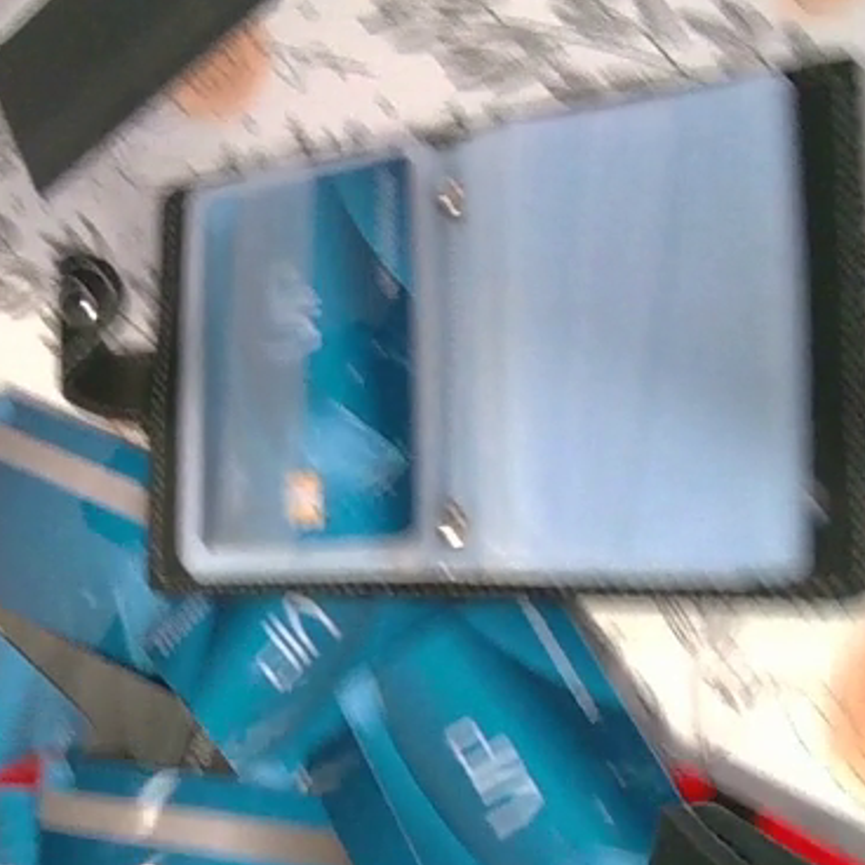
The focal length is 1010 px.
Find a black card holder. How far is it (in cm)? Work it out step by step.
Location: (447, 553)
Opposite edges: (500, 128), (514, 591)
Apparent size = √((514 − 500)² + (591 − 128)²) = 463 px
Actual size ≈ 9.8 cm
Depth = focal length × actual size / apparent size = 1010 × 9.8 / 463 = 21.4 cm
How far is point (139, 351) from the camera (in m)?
0.260
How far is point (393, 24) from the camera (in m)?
0.236
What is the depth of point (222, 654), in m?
0.242
